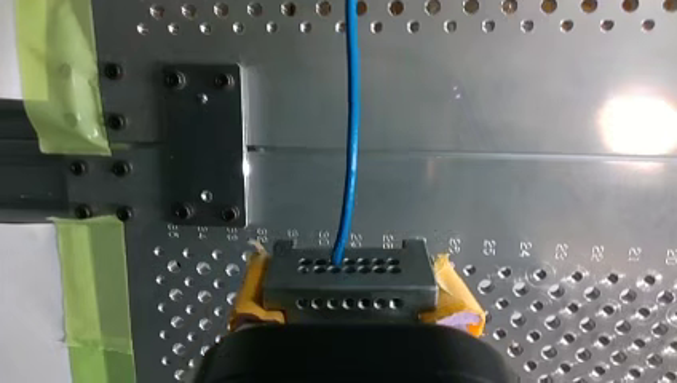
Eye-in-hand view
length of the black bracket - 9.8 centimeters
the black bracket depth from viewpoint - 29.5 centimeters
